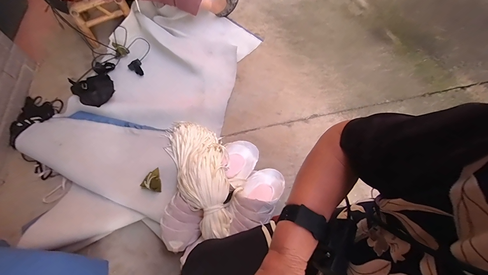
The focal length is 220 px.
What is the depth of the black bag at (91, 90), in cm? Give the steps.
Edges: (70, 90), (114, 90)
True span ≈ 20.0 cm
Span in the image = 114 - 70 = 44 px
Distance from the camera = focal length · true span / span in the image = 220 · 20.0 / 44 = 100.0 cm
